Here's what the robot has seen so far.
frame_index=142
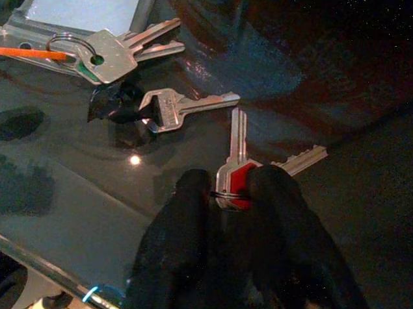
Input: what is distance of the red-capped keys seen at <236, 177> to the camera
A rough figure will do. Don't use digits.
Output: Four inches.
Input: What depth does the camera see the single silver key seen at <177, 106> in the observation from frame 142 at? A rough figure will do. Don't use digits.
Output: Five inches.
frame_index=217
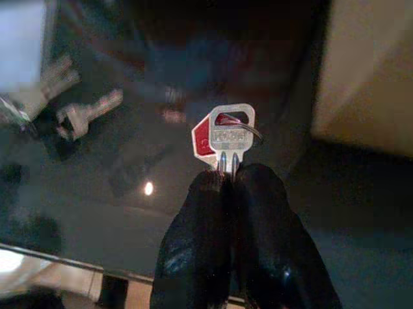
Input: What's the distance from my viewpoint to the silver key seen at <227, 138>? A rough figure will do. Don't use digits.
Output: Four inches.
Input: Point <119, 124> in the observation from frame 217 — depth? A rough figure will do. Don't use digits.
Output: Six inches.
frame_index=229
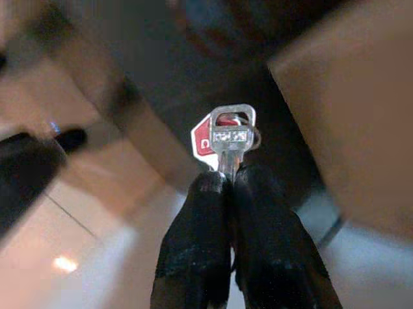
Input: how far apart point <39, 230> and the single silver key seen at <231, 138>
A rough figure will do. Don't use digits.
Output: Twenty-seven inches.
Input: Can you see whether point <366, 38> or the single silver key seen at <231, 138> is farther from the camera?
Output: Point <366, 38>.
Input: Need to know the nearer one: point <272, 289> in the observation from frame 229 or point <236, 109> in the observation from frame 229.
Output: Point <272, 289> in the observation from frame 229.
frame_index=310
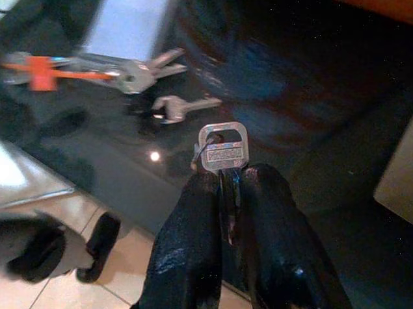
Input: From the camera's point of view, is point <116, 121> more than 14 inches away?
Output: No.
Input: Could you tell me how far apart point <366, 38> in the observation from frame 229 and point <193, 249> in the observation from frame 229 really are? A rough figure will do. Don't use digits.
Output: Seven inches.
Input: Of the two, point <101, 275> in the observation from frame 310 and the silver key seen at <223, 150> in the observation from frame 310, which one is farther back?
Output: Point <101, 275> in the observation from frame 310.
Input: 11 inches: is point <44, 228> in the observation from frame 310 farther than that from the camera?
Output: Yes.
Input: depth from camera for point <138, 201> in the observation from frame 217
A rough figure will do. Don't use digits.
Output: Six inches.
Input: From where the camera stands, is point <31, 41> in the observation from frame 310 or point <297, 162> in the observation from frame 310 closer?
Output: Point <297, 162> in the observation from frame 310.
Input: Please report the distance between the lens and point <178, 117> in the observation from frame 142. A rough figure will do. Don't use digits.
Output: Four inches.
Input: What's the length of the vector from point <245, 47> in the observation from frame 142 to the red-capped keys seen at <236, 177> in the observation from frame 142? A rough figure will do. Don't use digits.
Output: Three inches.
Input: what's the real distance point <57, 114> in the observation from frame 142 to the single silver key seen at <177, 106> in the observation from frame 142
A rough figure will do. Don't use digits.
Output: Two inches.
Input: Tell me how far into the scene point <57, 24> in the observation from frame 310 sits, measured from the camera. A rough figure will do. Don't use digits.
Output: Eight inches.
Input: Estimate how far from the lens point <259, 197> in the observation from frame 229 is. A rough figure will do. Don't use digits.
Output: Three inches.
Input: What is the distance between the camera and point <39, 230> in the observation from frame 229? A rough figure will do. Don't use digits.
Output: Twenty-four inches.
